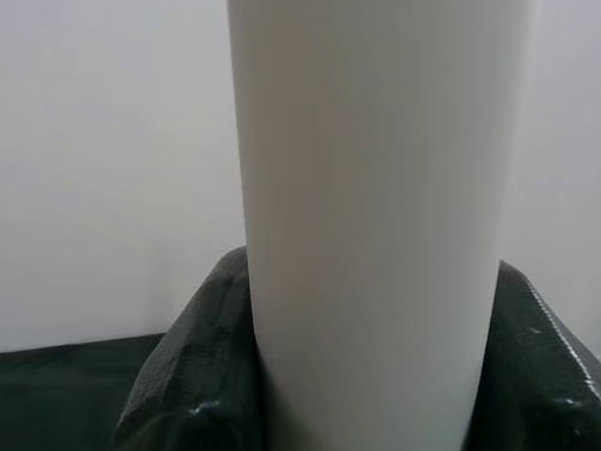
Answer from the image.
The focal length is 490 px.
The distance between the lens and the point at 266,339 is 63 millimeters.
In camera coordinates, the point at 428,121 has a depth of 53 millimeters.
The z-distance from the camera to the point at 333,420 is 61 millimeters.
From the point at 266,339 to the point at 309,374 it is 7 millimeters.
